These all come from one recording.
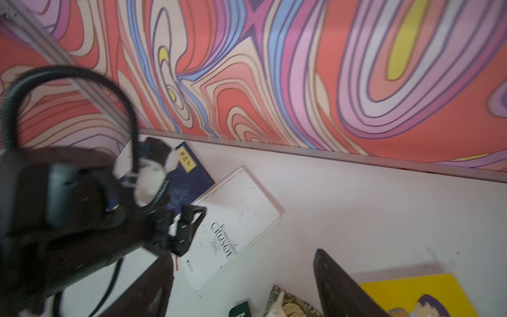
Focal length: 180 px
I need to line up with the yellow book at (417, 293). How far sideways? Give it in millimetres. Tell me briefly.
Looks like 272 mm to the right.
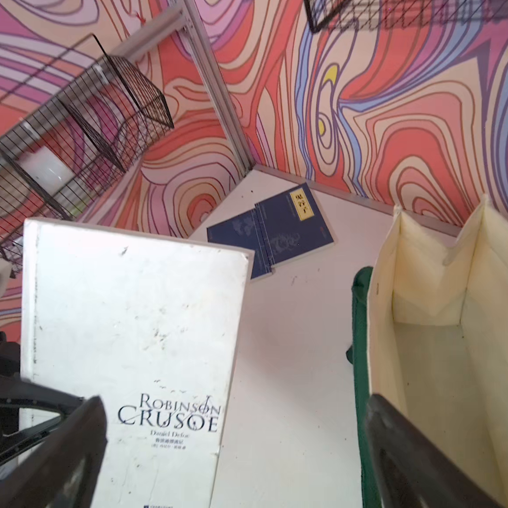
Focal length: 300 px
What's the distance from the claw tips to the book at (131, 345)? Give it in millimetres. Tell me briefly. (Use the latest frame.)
Approximately 150 mm.
